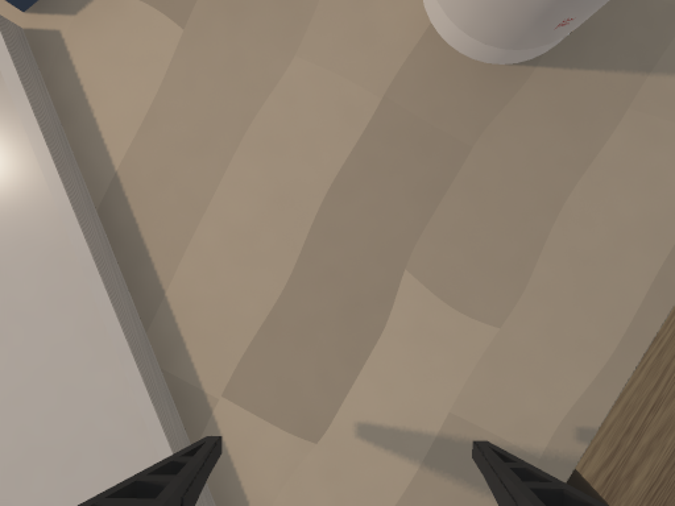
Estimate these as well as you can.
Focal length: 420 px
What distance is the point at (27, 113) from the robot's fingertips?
~177 mm

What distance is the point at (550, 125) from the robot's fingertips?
~152 mm

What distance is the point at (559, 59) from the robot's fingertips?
~175 mm

